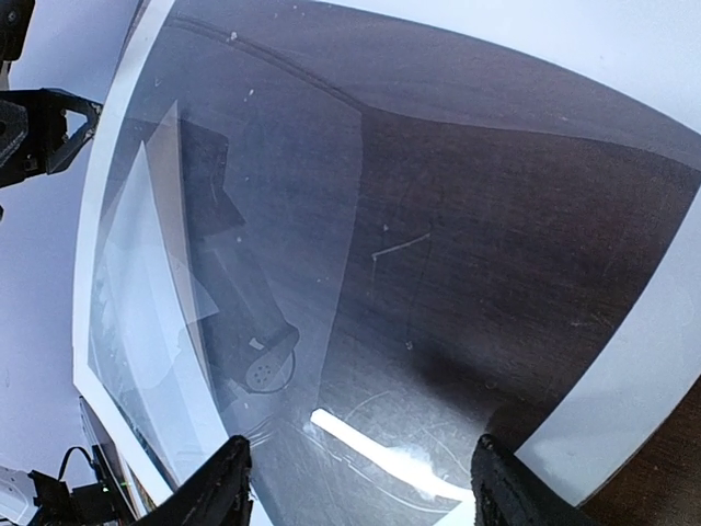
the sheet at <385, 218> depth value (centimeters): 11.4
closer: pixel <482, 159> or pixel <154, 170>: pixel <482, 159>
pixel <550, 341> camera distance (centimeters): 8.3
pixel <469, 186> camera distance (centimeters): 9.7
direct distance pixel <657, 129>–the sheet at <385, 218> (centimeters): 8.3
distance from camera to pixel <229, 319> (centimeters): 16.8
estimated 3D distance, pixel <214, 458> to pixel <550, 341> (centimeters): 8.8
